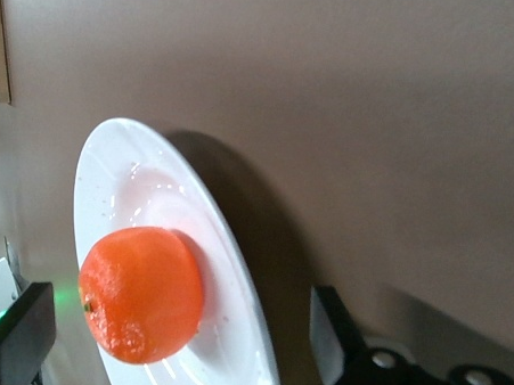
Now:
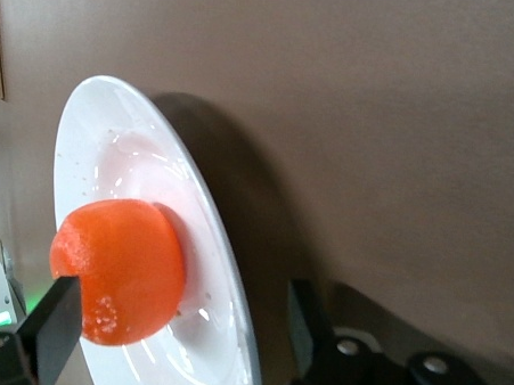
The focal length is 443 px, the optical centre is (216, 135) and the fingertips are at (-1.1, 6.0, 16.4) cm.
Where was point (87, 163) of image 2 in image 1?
[107, 188]
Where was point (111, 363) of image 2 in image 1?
[134, 379]
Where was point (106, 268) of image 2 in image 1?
[135, 297]
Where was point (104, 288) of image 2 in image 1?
[134, 316]
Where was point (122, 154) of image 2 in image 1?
[142, 184]
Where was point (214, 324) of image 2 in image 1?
[233, 343]
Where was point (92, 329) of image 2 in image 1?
[121, 351]
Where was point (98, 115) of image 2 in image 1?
[119, 150]
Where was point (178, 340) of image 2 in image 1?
[197, 356]
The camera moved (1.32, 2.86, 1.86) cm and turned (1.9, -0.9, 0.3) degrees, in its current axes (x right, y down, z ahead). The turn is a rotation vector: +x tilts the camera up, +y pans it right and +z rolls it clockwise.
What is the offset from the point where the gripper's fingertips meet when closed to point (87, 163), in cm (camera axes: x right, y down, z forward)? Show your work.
Match in image 1: (107, 188)
Lens distortion: small
Corrected for the turn = (107, 188) rotated by (-1.9, 0.9, -0.3) degrees = (114, 203)
Disparity in y = 203 - 163 = 40 px
Pixels from centre = 203 - 135 = 68 px
Depth = (focal length * move down - pixels from centre * move ahead) / disparity = (443 * 2.86 - 68 * 1.86) / 40 = (1266.98 - 126.48) / 40 = 1140.5 / 40 = 28.5 cm
Right of the camera = (x - centre x) * depth / focal length = (87 - 216) * 28.5 / 443 = -8.3 cm
Down from the camera = (y - centre y) * depth / focal length = (163 - 135) * 28.5 / 443 = 1.8 cm
From the fingertips = (right, down, depth) - fingertips = (-8.3, 1.8, 28.5) - (-1.1, 6.0, 16.4) = (-7.2, -4.2, 12.1) cm
Between the fingers? no
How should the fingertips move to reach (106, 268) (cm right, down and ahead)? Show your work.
Match in image 1: (135, 297)
Lens distortion: small
Corrected for the turn = (135, 297) rotated by (-1.9, 0.9, -0.3) degrees = (142, 314)
Disparity in y = 314 - 268 = 46 px
Pixels from centre = 314 - 135 = 179 px
Depth = (focal length * move down - pixels from centre * move ahead) / disparity = (443 * 2.86 - 179 * 1.86) / 46 = (1266.98 - 332.94) / 46 = 934.04 / 46 = 20.3 cm
Right of the camera = (x - centre x) * depth / focal length = (106 - 216) * 20.3 / 443 = -5.0 cm
Down from the camera = (y - centre y) * depth / focal length = (268 - 135) * 20.3 / 443 = 6.1 cm
From the fingertips = (right, down, depth) - fingertips = (-5.0, 6.1, 20.3) - (-1.1, 6.0, 16.4) = (-3.9, 0.1, 3.9) cm
Between the fingers? no
